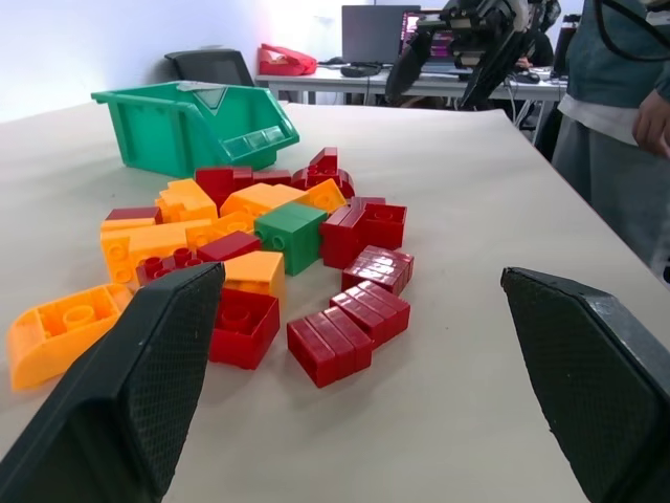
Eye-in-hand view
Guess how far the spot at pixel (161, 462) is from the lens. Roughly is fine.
Approx. 3 inches
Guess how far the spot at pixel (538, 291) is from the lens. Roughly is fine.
Approx. 3 inches
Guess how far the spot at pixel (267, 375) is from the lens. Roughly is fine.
Approx. 7 inches
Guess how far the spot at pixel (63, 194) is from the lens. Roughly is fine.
Approx. 15 inches
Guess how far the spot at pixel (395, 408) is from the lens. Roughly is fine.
Approx. 6 inches
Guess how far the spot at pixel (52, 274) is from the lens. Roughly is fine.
Approx. 10 inches
